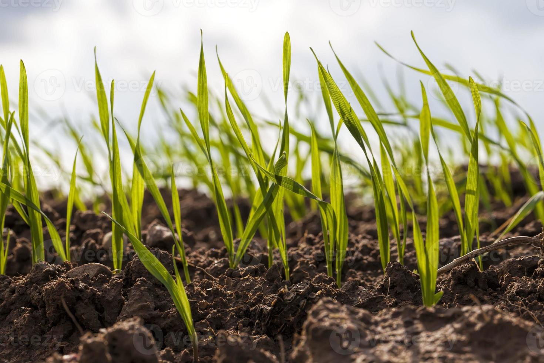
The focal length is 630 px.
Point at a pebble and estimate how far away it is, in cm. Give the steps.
Location: (90, 270)
Opposite edges: (66, 272), (110, 270)
Span in the image = sqrt((110 - 66)**2 + (272 - 270)**2) = 44 px
Real span ~ 2.1 cm
Depth = focal length * real span / span in the image = 630 * 2.1 / 44 = 30.1 cm
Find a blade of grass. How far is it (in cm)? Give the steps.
Location: (70, 203)
Opposite edges: (66, 258), (79, 140)
Span in the image = sqrt((79 - 66)**2 + (258 - 140)**2) = 119 px
Real span ~ 6.4 cm
Depth = focal length * real span / span in the image = 630 * 6.4 / 119 = 33.9 cm
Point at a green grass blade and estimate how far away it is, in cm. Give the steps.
Location: (29, 170)
Opposite edges: (20, 62), (39, 259)
Span in the image = sqrt((39 - 20)**2 + (259 - 62)**2) = 198 px
Real span ~ 10.2 cm
Depth = focal length * real span / span in the image = 630 * 10.2 / 198 = 32.5 cm
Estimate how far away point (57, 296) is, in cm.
27.8
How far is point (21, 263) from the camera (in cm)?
37.6
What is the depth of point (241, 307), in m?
0.29
